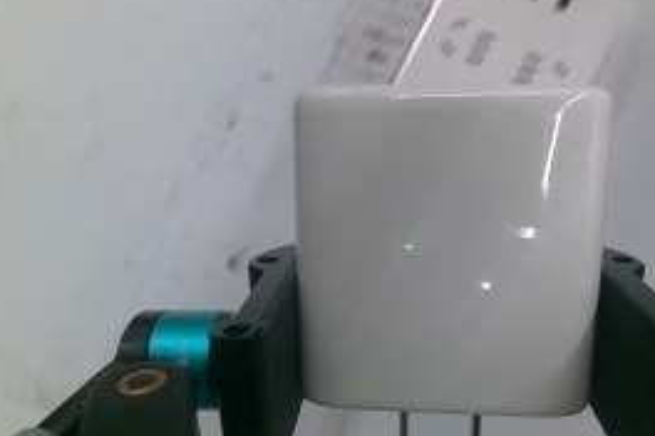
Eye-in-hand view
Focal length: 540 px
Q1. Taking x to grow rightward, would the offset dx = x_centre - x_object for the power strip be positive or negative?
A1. negative

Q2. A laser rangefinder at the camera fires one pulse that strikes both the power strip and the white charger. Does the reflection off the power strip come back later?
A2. yes

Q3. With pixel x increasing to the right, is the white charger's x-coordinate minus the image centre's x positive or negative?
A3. positive

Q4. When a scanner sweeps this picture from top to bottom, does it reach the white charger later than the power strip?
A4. yes

